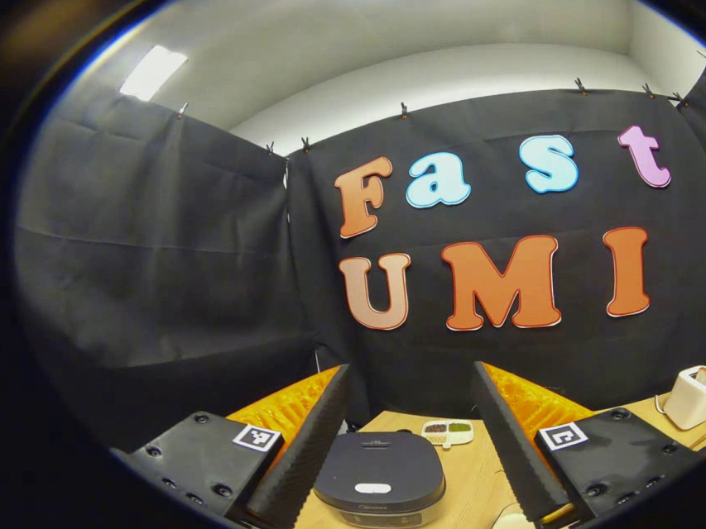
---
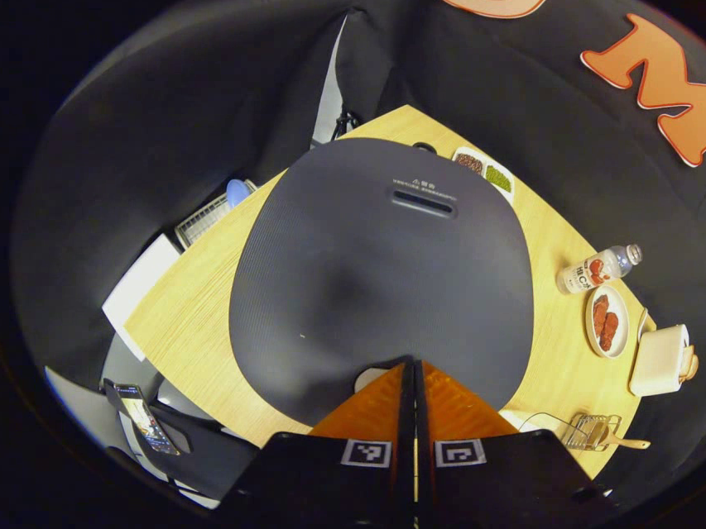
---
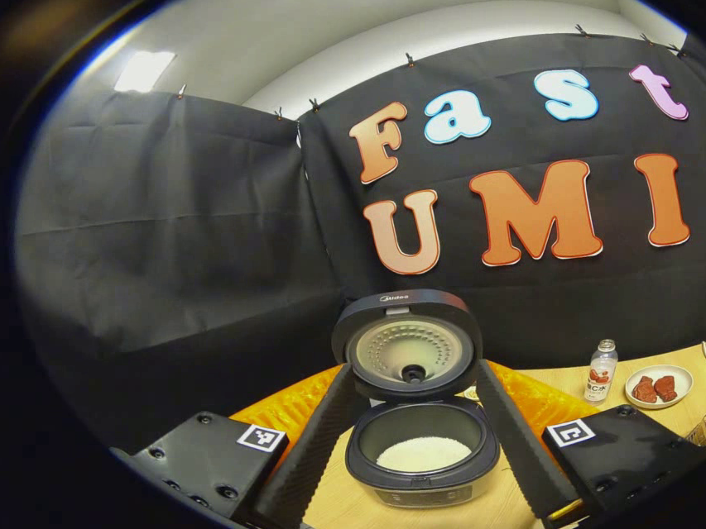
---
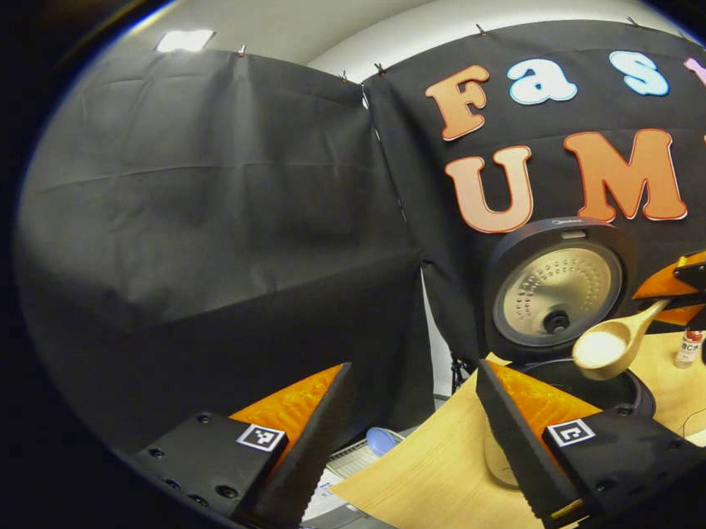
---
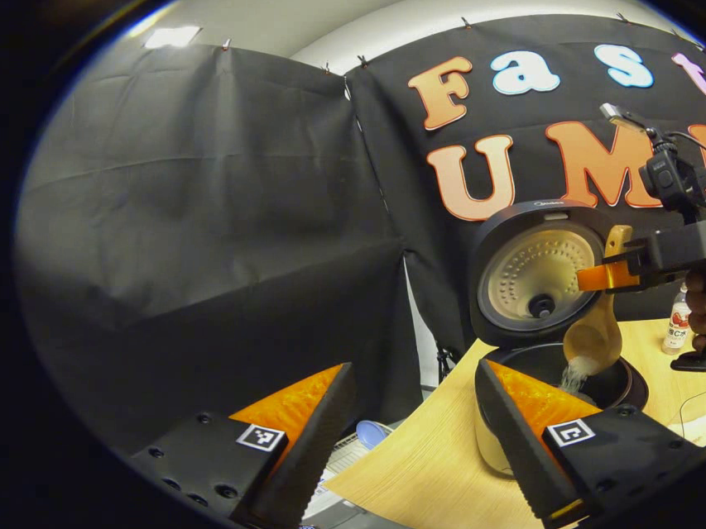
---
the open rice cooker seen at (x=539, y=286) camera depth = 12.1 inches
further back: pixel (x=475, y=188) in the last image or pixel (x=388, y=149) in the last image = pixel (x=388, y=149) in the last image
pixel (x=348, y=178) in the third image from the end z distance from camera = 41.5 inches
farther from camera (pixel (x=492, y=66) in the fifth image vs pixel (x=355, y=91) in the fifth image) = pixel (x=355, y=91) in the fifth image
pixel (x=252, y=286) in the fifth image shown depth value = 25.6 inches
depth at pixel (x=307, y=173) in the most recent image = 32.6 inches
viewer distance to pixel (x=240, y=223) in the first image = 40.5 inches
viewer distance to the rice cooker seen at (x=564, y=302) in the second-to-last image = 11.2 inches
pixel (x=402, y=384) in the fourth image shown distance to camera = 41.7 inches
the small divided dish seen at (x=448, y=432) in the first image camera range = 24.2 inches
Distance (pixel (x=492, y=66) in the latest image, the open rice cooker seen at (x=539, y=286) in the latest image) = 35.0 inches
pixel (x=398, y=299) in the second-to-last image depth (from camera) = 39.5 inches
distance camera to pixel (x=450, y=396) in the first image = 28.5 inches
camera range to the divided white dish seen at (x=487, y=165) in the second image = 19.6 inches
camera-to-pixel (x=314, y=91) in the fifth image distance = 35.8 inches
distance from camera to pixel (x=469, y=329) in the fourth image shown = 42.3 inches
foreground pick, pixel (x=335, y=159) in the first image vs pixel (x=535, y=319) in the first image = pixel (x=535, y=319) in the first image
